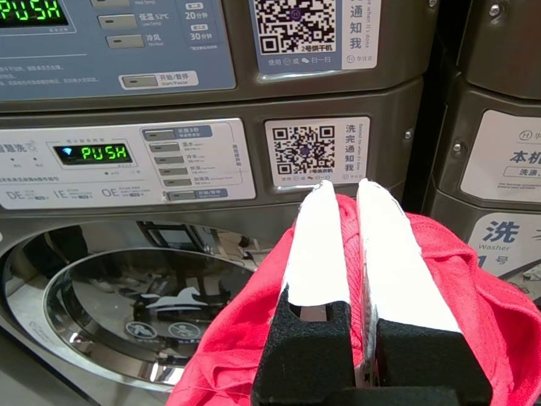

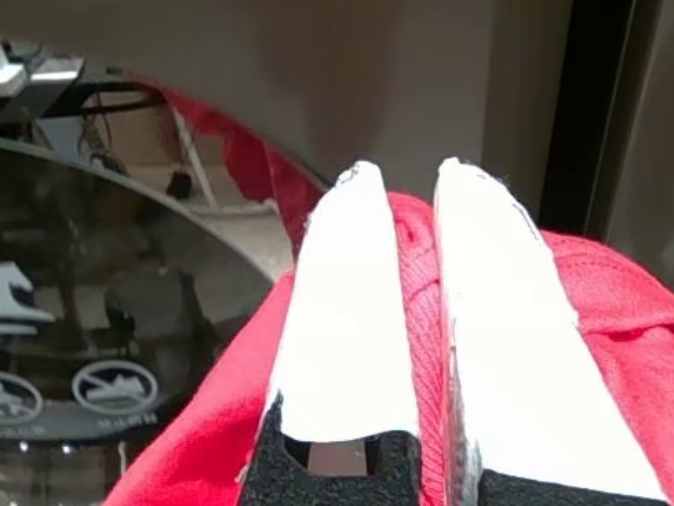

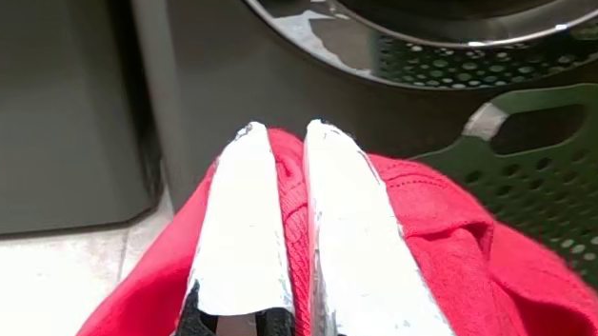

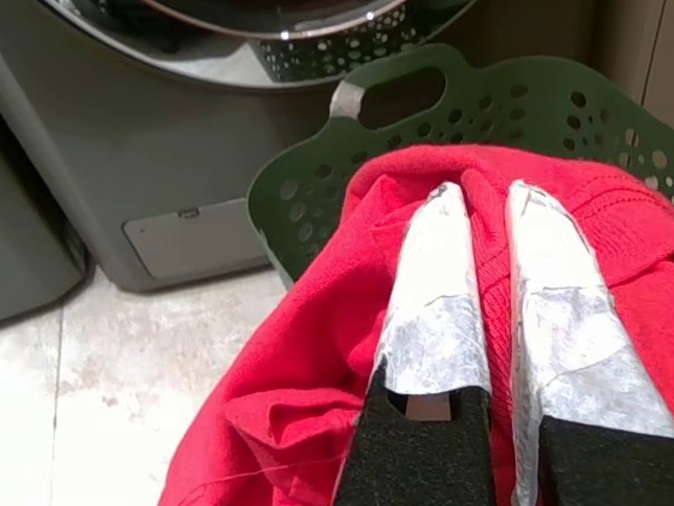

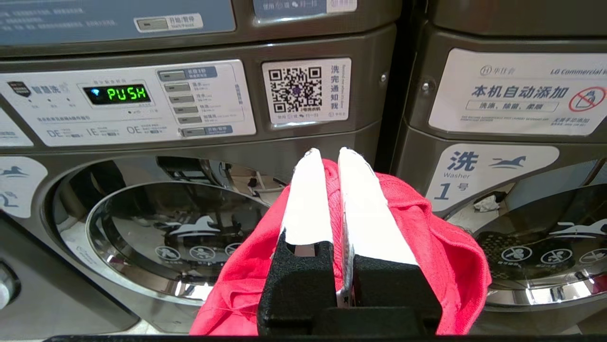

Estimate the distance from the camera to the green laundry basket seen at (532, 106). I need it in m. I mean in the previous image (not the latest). 0.723
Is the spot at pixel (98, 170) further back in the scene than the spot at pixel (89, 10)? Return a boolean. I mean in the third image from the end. true
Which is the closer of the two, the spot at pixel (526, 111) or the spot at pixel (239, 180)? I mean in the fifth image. spot at pixel (526, 111)
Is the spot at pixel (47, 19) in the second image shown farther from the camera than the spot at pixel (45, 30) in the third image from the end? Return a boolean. false
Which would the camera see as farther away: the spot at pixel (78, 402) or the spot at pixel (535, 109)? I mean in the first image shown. spot at pixel (78, 402)
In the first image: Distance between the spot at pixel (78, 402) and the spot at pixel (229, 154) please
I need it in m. 0.988
